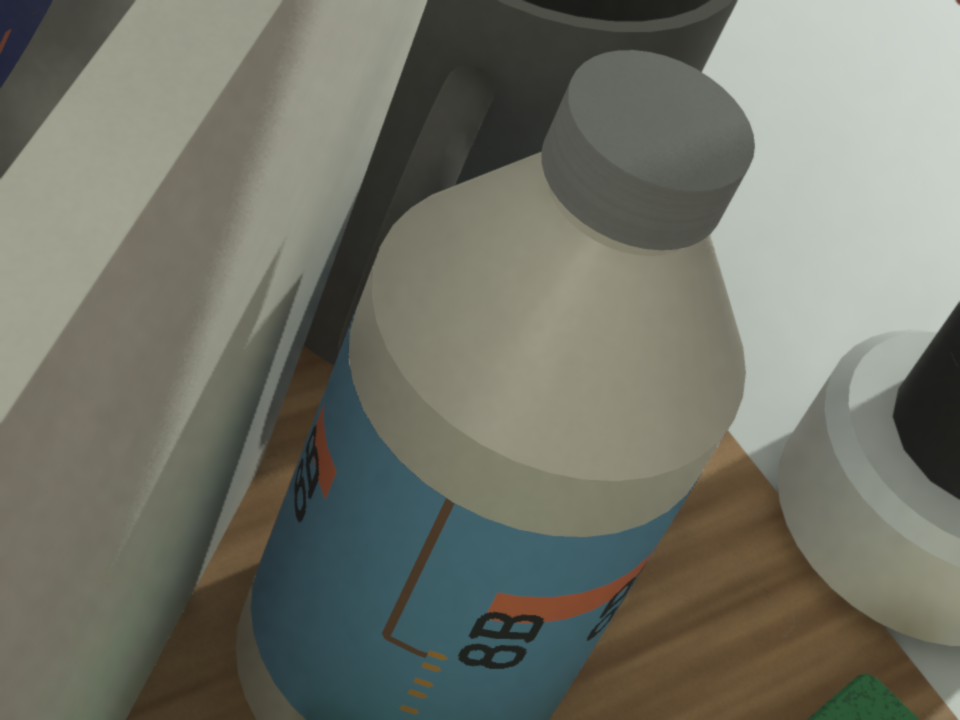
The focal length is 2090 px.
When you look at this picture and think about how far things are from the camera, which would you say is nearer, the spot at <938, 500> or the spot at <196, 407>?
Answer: The spot at <196, 407>
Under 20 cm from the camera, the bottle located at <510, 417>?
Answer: No
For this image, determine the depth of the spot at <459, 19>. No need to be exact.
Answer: ~40 cm
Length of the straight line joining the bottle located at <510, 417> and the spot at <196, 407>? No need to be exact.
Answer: ~6 cm
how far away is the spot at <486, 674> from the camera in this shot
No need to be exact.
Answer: ~37 cm
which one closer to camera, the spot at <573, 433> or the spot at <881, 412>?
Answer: The spot at <573, 433>
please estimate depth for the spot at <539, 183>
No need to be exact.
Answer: ~32 cm
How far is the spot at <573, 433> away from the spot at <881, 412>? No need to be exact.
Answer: ~16 cm
